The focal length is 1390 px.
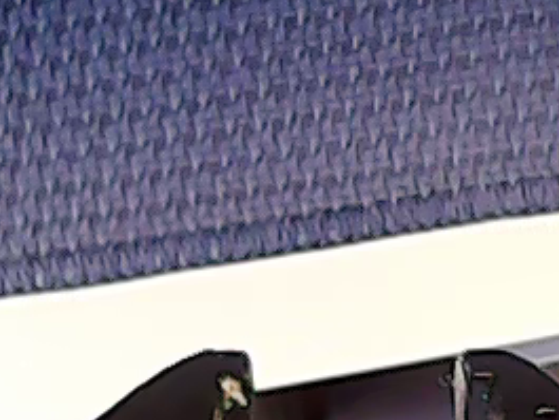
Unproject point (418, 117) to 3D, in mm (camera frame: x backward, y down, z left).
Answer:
(-352, -24, -35)

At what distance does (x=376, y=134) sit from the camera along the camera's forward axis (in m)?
0.353

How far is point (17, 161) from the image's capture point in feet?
1.179

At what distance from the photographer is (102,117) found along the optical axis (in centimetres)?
35.6

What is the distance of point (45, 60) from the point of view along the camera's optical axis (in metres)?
0.354

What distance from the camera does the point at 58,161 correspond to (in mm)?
359

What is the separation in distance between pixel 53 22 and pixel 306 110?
0.069 m

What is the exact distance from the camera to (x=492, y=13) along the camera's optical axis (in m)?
0.347

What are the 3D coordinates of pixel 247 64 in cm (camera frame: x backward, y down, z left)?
(-35.2, -3.7, 0.8)

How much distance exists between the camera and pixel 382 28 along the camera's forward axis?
34.9 centimetres

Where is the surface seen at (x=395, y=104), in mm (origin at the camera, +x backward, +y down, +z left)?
(-352, -27, -30)

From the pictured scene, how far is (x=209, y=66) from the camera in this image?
13.88 inches

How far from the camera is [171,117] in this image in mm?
355

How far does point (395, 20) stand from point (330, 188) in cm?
4.6
